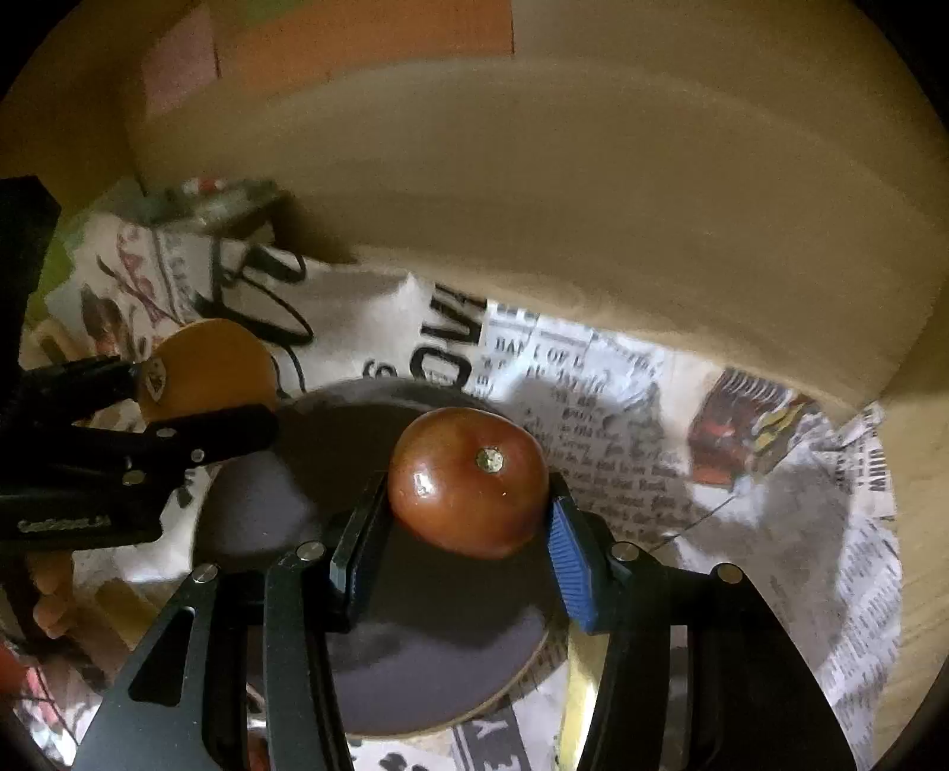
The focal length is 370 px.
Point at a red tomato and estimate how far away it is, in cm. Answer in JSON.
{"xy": [468, 480], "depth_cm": 9.4}
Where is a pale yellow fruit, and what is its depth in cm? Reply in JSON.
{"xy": [575, 687], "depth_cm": 11.4}
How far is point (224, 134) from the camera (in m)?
0.20
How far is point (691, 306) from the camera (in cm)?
19.2
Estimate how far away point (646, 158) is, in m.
0.14
